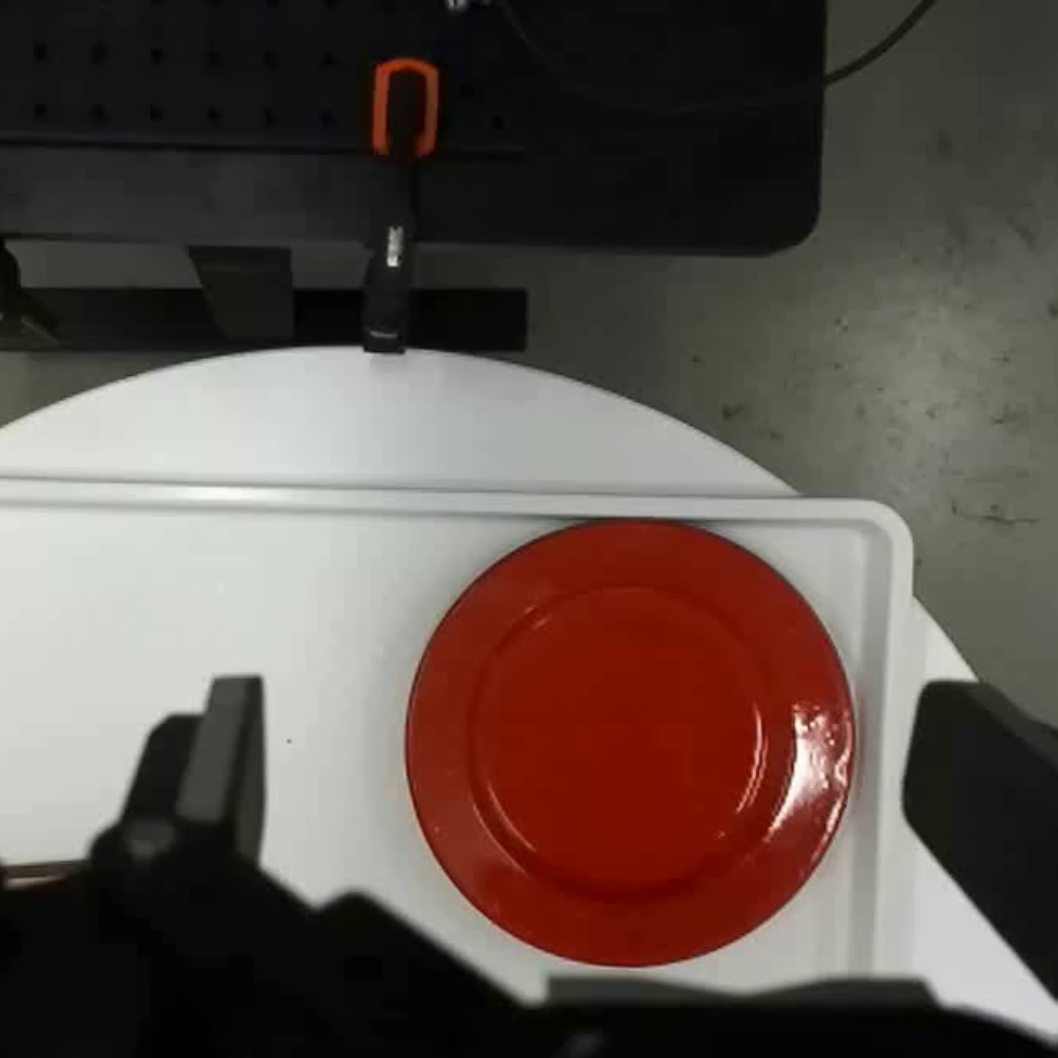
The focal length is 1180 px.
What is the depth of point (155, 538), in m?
0.69
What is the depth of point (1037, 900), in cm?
13.3
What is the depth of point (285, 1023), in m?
0.09
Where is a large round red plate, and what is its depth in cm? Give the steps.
Pixel: (633, 696)
Opposite edges: (407, 743), (852, 743)
Size in pixels = 852 - 407 = 445 px
Physical size ≈ 25.8 cm
Depth = focal length · physical size / size in pixels = 1180 · 25.8 / 445 = 68.4 cm
